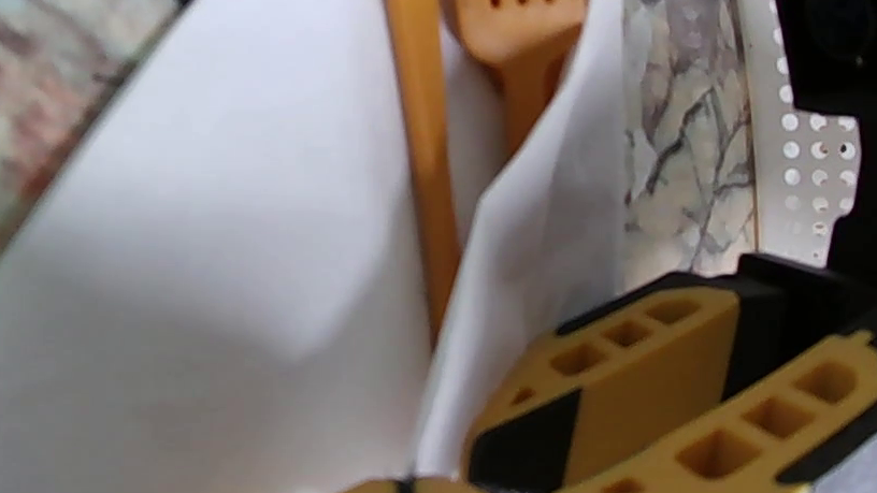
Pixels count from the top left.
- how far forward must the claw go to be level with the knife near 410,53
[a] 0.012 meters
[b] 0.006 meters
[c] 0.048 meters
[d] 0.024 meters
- c
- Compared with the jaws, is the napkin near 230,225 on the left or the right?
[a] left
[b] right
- a
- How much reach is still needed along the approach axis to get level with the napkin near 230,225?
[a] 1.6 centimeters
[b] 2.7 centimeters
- a
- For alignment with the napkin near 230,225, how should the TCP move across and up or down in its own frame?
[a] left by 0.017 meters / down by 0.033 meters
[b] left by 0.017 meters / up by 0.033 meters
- b
